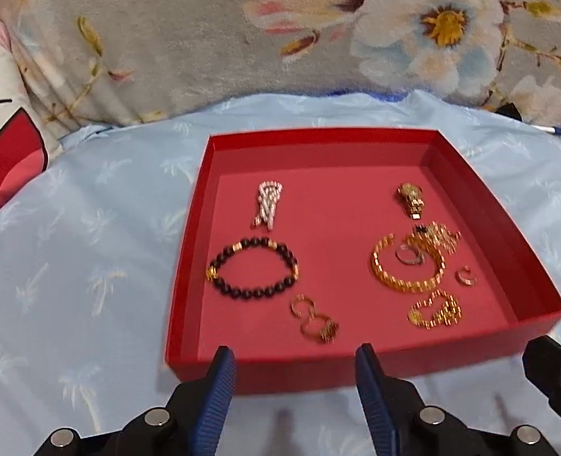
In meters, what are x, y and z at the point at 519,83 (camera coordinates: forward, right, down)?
(0.391, 0.366, -0.241)

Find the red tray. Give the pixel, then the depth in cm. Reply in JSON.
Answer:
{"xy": [483, 237], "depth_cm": 25.1}

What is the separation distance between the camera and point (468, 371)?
176mm

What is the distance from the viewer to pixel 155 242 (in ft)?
0.910

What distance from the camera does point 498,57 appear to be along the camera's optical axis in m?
0.367

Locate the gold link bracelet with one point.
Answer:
(408,266)

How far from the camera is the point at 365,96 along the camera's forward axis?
0.429 meters

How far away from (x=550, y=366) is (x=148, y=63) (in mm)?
510

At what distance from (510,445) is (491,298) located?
0.195 meters

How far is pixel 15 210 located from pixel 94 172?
0.407ft

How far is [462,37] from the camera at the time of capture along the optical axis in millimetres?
356

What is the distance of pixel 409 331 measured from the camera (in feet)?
0.669

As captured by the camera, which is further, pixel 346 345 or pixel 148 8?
pixel 148 8

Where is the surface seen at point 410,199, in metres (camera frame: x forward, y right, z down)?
(0.287, 0.117, -0.028)

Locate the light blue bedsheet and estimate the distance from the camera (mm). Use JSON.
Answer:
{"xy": [74, 293], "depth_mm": 239}

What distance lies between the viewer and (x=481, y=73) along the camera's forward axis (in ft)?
1.301

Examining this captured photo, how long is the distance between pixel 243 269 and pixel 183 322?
0.259 feet

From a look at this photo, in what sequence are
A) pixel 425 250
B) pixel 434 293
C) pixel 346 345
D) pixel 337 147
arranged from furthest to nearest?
pixel 337 147 > pixel 425 250 > pixel 434 293 > pixel 346 345

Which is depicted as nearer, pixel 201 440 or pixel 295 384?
pixel 201 440

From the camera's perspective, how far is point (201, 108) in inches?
18.42
